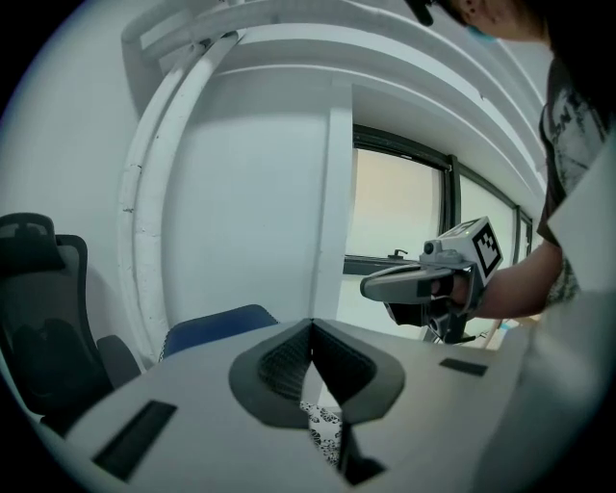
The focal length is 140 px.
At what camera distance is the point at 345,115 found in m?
0.482

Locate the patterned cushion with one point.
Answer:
(323, 435)

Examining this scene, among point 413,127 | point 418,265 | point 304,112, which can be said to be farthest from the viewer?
point 413,127

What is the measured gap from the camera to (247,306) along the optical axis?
0.409m

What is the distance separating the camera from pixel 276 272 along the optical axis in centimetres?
54.8

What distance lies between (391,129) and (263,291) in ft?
3.954

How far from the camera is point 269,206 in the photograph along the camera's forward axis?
1.736ft

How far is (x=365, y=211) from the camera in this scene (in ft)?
2.866

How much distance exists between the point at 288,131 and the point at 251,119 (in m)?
0.187

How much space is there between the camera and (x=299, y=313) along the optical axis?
563 millimetres

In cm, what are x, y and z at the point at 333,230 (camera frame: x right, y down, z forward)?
(9.0, -5.6, 51.5)

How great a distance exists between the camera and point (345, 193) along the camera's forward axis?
503 millimetres

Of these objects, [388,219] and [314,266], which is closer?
[314,266]

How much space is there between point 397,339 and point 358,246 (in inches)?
34.26

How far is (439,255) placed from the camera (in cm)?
16.7

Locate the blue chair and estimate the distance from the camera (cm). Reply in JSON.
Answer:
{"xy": [214, 326], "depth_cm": 30.3}

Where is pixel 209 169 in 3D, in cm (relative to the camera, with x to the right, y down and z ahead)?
(-42.6, -32.8, 51.2)

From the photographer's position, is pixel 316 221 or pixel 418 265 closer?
pixel 418 265

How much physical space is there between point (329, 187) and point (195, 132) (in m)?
0.713
